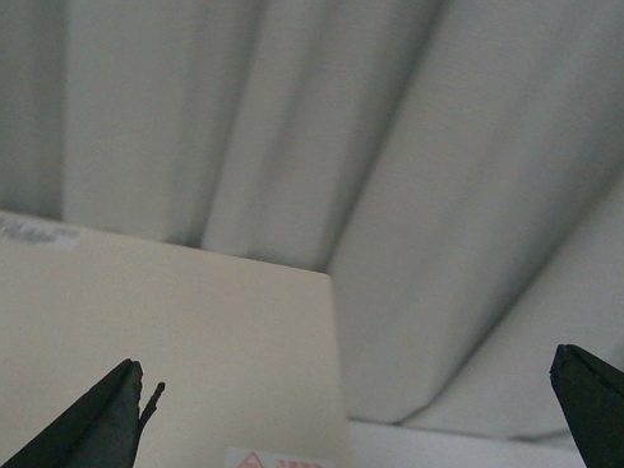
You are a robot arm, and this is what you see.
**Please tell me whether the shut oven @ (107, 320) or point (534, 171) is farther from the camera.**
Point (534, 171)

**In terms of depth, which comes first from the camera: point (444, 253) or point (74, 65)?**
Point (74, 65)

**Checking: how far is point (553, 190) from my camera right now (centimetres)?**
Approximately 37.2 cm

**What distance separates point (74, 65) from the shut oven @ (107, 320) (centimetres)?**
Approximately 15.1 cm

**Work out how far point (444, 253) is from point (553, 190). Give it in centimetres.**
Approximately 8.7 cm

**Please report the distance between the lens and point (516, 154). Give it in centimetres.**
Approximately 34.6 cm

**How far do you reckon point (516, 154) is from point (87, 254) (centimetres)?**
Approximately 29.5 cm

**Quick one: depth of point (87, 254) (centimetres)?**
Approximately 33.6 cm

